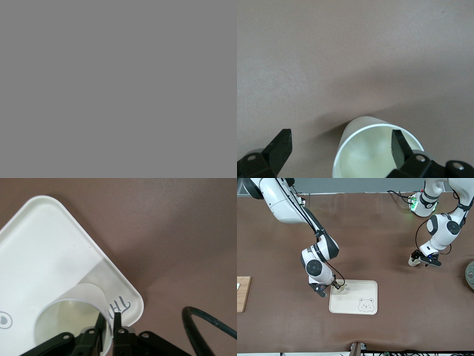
To get the tool pointing straight at the cup at column 362, row 155, which way do I go and by how much (cm)? Number only. Count left and down as positive.
=> (-2.2, +4.3)
if the hand moves 2 cm straight ahead, does it still fall short of the cup at column 362, row 155
Answer yes or no.
=> Yes
